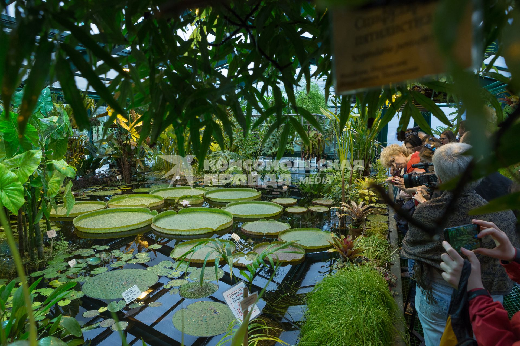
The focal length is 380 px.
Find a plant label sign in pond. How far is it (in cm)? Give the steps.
Position in the image: (236, 299)
Opposite edges: (230, 288), (252, 319)
Span in the image = √((252 - 230)² + (319 - 288)²) = 38 px
Physical span ≈ 25.7 cm
Depth = focal length · physical span / span in the image = 380 · 25.7 / 38 = 257.0 cm
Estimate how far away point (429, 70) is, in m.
0.992
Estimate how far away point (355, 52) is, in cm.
103.5
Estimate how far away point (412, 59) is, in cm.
100.3
